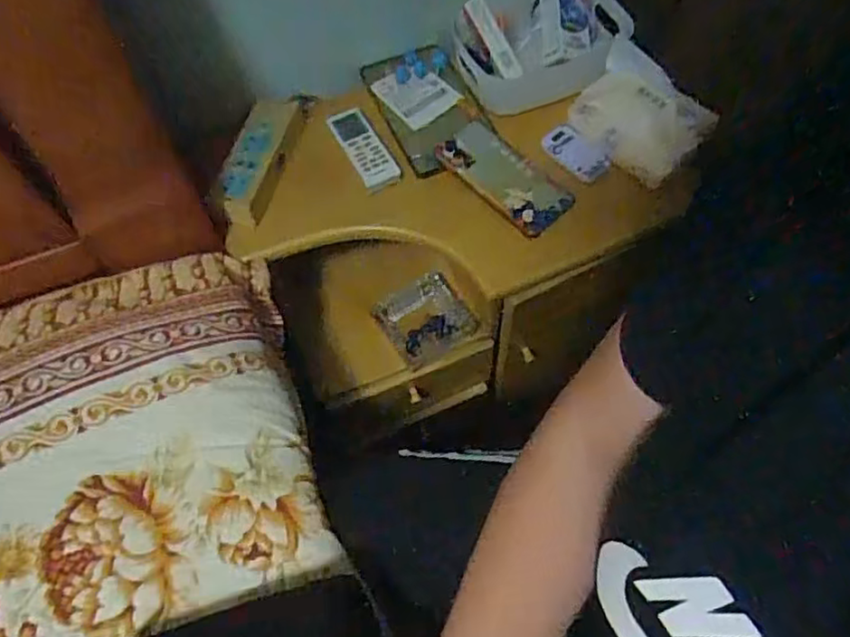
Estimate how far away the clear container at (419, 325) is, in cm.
84.4
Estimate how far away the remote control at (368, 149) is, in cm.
76.1
